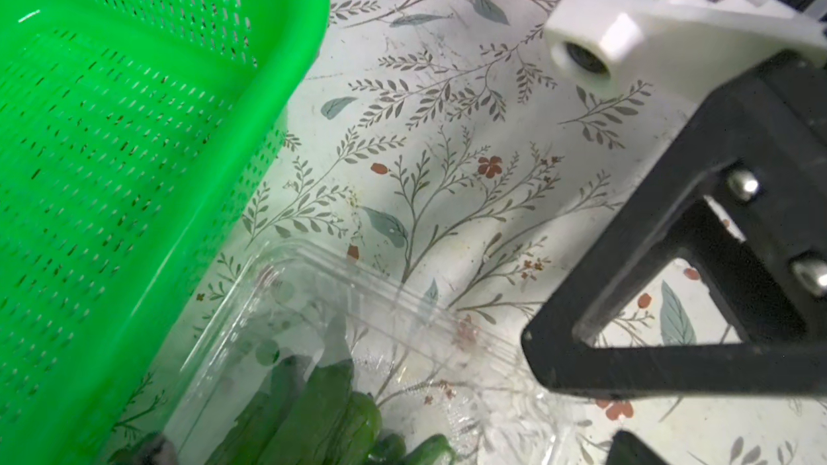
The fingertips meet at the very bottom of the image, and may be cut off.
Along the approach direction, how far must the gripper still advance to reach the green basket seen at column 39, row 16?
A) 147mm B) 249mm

B

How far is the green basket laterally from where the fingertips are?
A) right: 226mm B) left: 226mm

B

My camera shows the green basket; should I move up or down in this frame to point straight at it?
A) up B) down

A

